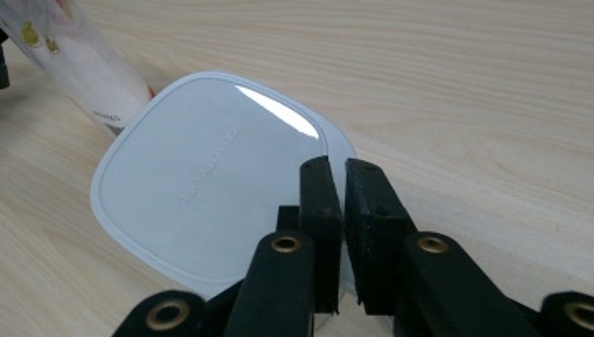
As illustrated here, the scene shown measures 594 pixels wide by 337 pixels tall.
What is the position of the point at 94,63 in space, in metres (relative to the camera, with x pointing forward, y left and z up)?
(0.213, 0.119, 0.062)

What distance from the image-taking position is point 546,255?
0.194m

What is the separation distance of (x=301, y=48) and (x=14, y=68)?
0.361 metres

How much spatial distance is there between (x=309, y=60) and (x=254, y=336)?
29.6cm

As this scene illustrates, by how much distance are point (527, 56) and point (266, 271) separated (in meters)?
0.290

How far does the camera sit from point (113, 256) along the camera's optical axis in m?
0.261

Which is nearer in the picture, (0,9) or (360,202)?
(360,202)

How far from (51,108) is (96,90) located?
200 millimetres

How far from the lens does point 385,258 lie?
0.251 ft

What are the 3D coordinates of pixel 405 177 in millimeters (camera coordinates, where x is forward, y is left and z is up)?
(239, -72, -6)

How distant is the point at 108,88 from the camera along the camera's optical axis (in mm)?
225

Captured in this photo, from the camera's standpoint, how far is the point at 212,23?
38.6 centimetres

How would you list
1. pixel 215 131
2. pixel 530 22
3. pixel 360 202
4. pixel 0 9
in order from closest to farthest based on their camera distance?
pixel 360 202
pixel 215 131
pixel 0 9
pixel 530 22

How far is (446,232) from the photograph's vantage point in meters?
0.214

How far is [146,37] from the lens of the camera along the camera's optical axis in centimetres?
40.5

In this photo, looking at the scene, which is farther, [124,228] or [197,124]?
[197,124]

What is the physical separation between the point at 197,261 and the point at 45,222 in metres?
0.234

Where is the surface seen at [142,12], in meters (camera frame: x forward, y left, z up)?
(0.436, 0.187, 0.189)

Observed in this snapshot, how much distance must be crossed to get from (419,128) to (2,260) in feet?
1.098

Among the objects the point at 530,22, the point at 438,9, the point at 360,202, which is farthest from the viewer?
the point at 438,9

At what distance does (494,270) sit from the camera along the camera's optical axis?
0.646 ft

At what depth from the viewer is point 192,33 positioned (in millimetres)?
385
